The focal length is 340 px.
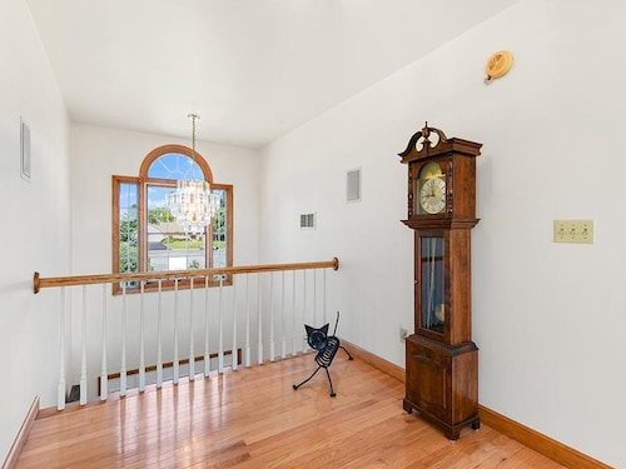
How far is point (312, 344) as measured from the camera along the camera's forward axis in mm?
2699

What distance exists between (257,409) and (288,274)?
7.50ft

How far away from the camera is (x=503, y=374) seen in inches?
80.1

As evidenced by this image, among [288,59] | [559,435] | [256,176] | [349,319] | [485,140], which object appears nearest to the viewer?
[559,435]

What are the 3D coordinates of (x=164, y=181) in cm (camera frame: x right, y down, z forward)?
(-208, -74, 482)

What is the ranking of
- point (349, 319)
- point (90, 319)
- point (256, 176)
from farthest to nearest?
1. point (256, 176)
2. point (90, 319)
3. point (349, 319)

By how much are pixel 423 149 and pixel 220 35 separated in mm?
1532

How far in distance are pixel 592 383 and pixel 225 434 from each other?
1.98m

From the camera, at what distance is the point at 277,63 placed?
2659 mm

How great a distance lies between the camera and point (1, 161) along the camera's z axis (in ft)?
5.15

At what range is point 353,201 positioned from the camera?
3.26 metres

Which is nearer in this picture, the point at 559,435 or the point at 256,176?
the point at 559,435

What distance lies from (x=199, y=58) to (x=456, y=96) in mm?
1880

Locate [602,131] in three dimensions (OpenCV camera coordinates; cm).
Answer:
(138, -49, 164)

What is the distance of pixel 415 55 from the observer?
2530mm

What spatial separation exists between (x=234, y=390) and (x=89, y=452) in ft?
3.14

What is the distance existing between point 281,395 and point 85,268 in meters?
3.26

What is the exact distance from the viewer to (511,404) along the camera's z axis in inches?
78.6

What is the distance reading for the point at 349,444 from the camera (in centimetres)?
194

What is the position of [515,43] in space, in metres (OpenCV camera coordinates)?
(1.16, -1.10, 1.98)

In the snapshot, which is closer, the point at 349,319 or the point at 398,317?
the point at 398,317

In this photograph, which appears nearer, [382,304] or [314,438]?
[314,438]

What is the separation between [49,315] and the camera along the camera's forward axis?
9.20 ft
